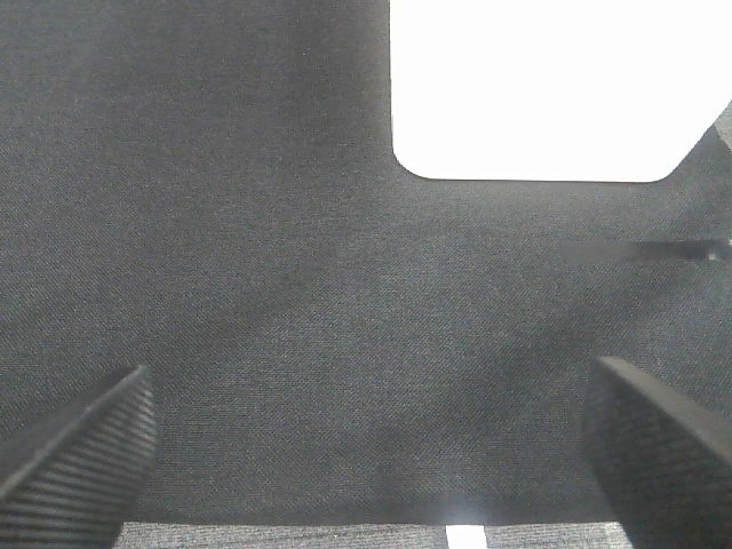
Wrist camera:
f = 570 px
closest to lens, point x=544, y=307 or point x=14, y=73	point x=544, y=307
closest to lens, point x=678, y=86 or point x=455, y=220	point x=678, y=86
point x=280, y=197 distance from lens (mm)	421
